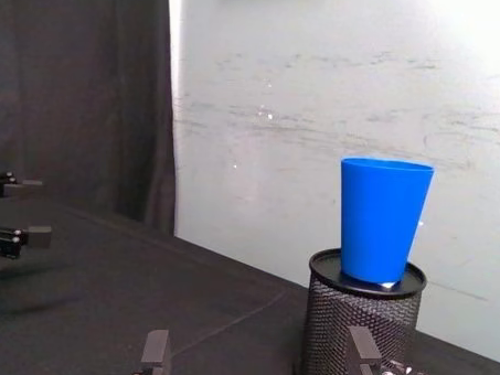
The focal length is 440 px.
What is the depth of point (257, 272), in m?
0.56
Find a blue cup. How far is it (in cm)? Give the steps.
Position in the image: (385, 191)
Edge pixels: (342, 218), (418, 224)
Apparent span = sqrt((418 - 342)^2 + (224 - 218)^2) = 76 px
True span ≈ 5.0 cm
Depth = focal length * true span / apparent span = 440 * 5.0 / 76 = 28.9 cm
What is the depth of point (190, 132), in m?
1.06
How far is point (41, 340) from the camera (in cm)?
37.8
